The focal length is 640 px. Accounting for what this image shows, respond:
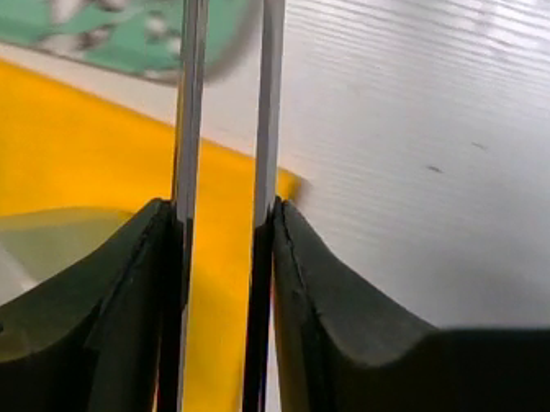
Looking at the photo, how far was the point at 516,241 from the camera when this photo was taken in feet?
0.920

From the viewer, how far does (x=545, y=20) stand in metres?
0.264

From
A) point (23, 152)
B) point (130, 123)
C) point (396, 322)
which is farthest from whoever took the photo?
point (23, 152)

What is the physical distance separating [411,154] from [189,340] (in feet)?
0.489

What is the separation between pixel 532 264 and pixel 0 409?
0.263 meters

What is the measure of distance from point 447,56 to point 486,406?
0.872ft

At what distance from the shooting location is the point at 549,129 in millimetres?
269

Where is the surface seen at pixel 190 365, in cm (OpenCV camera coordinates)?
(-4.4, 8.2, 34.2)

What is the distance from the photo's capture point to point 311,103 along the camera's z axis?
0.997ft

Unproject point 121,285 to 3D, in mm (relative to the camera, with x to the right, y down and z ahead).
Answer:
(-23, 12, 96)

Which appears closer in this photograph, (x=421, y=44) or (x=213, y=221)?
(x=421, y=44)

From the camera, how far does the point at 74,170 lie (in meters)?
0.349

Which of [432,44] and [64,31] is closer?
[432,44]

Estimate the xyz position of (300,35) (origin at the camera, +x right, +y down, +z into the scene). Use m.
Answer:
(0.012, -0.082, 0.301)

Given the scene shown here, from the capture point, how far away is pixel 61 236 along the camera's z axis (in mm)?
274

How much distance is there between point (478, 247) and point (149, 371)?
19.8 centimetres

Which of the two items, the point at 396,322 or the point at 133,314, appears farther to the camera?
the point at 133,314

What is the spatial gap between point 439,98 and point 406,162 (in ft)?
0.105

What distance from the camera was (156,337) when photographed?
12.9cm

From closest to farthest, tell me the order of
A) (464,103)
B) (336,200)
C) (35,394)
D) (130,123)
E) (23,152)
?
(35,394) → (464,103) → (336,200) → (130,123) → (23,152)

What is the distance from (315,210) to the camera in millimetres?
310

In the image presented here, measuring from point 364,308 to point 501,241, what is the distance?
0.213 m

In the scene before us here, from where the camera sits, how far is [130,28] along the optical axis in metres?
0.331
